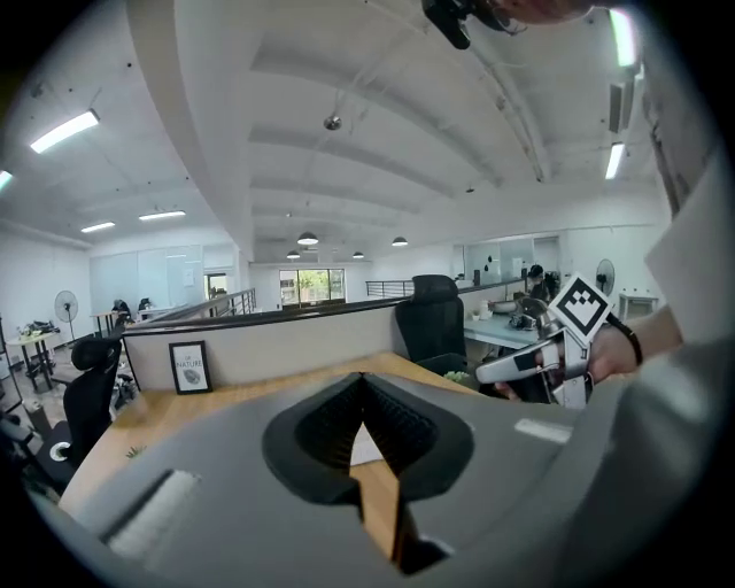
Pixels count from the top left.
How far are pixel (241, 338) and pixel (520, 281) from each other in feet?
Around 12.2 feet.
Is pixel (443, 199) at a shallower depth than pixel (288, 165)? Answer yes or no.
No.
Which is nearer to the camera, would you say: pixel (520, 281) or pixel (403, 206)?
Pixel (520, 281).
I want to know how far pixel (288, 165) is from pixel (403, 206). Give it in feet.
Around 12.7 feet.
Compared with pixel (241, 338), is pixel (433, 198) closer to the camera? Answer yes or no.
No.
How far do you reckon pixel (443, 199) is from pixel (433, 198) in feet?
Around 1.6 feet.
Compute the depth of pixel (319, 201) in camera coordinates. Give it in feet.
Around 15.9 feet.
